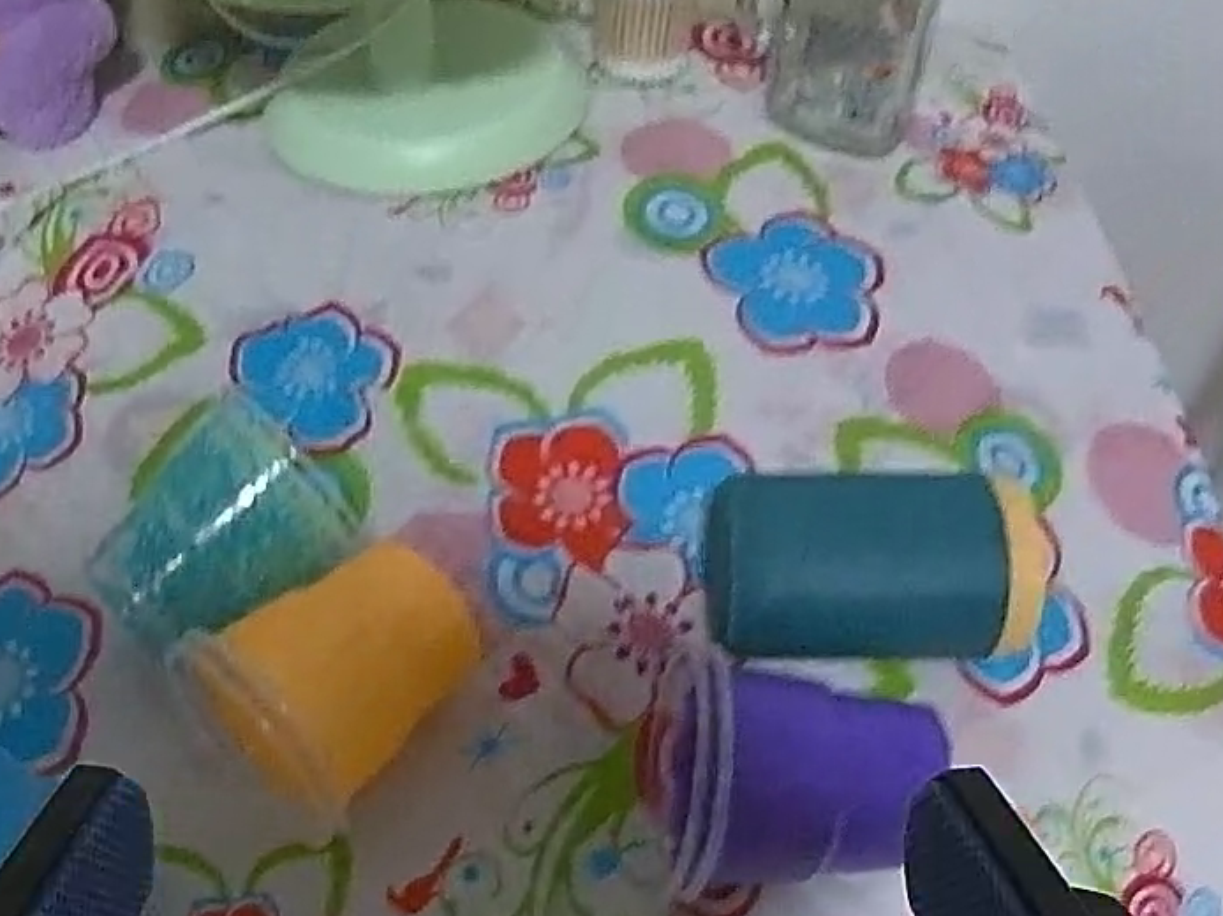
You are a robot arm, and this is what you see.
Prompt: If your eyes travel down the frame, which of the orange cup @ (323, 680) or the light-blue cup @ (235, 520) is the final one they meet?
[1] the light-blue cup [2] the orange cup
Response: [2]

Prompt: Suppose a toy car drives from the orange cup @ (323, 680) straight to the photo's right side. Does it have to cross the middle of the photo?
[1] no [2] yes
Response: [2]

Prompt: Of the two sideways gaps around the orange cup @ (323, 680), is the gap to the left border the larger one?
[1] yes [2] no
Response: [2]

